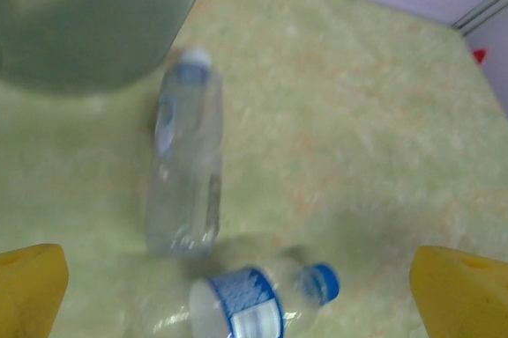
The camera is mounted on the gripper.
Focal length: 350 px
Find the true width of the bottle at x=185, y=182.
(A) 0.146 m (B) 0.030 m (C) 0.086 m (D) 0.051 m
D
